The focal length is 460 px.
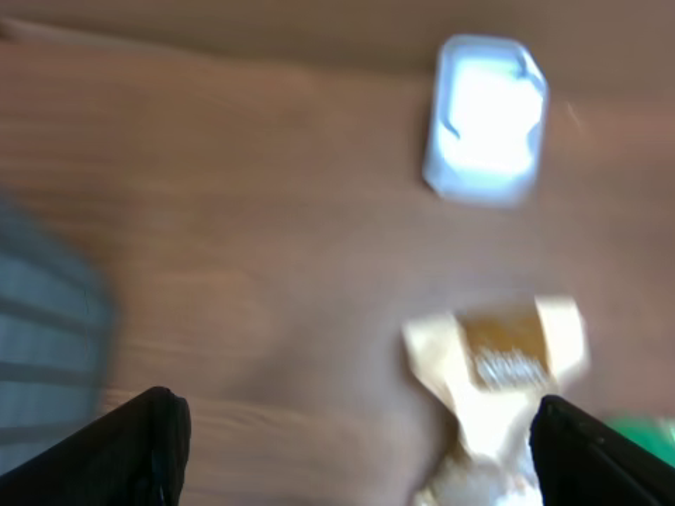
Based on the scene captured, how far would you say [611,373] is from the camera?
0.415m

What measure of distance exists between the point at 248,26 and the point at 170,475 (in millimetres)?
522

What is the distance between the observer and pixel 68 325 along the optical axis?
16.26 inches

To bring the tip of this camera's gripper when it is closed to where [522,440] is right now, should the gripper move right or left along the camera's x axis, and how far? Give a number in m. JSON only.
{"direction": "right", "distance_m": 0.139}

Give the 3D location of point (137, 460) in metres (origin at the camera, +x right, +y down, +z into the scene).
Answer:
(-0.035, 0.036, 0.081)

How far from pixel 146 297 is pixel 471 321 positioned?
1.005 ft

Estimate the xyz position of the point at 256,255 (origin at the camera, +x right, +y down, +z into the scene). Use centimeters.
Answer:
(-8.0, 0.2, 46.2)

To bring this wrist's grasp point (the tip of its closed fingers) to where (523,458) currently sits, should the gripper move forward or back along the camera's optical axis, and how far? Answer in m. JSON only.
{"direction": "forward", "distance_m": 0.256}

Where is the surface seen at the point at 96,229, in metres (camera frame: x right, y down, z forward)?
(-0.246, -0.024, 0.475)

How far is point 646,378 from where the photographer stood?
413 millimetres

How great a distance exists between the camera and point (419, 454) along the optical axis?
40.0 centimetres

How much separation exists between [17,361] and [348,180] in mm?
346

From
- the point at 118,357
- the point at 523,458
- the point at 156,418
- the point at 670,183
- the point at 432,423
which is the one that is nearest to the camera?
the point at 156,418

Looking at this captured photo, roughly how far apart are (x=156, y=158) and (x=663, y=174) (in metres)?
0.549

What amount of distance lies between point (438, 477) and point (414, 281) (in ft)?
0.577

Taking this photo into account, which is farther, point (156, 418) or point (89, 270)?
point (89, 270)

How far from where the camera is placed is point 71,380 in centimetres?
40.1

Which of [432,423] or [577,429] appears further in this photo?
[432,423]

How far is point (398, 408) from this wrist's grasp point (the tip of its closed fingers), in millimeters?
339

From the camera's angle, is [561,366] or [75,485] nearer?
[75,485]

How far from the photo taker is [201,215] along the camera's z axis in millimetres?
477

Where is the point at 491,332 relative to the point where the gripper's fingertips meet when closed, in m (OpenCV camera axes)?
(0.122, 0.030, 0.269)

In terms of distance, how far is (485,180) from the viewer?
1.437 ft

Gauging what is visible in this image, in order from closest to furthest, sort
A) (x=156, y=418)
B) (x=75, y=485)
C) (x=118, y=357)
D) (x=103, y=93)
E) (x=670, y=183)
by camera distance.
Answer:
(x=75, y=485) < (x=156, y=418) < (x=118, y=357) < (x=670, y=183) < (x=103, y=93)

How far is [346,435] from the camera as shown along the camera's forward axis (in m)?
0.407

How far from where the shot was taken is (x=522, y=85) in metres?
0.419

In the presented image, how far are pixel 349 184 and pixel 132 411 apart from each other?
418 mm
